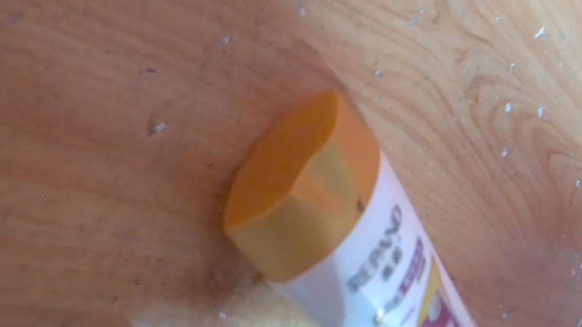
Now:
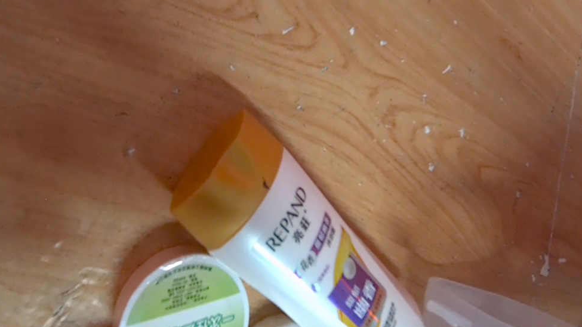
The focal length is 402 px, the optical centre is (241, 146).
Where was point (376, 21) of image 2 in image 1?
out of view
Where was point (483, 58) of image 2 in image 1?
[575, 21]
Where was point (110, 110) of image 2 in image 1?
[131, 65]
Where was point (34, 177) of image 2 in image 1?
[14, 165]
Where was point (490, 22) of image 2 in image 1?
out of view
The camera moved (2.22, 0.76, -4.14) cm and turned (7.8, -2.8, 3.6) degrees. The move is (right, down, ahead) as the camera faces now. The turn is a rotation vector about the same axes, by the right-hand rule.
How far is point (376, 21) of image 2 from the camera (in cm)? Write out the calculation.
Match in image 1: out of view, so can't triangulate
Depth by eye ≈ 17.7 cm
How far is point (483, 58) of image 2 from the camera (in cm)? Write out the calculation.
Match in image 1: (575, 21)
Lens distortion: small, but non-square pixels can throw off triangulation
Depth by eye ≈ 21.4 cm
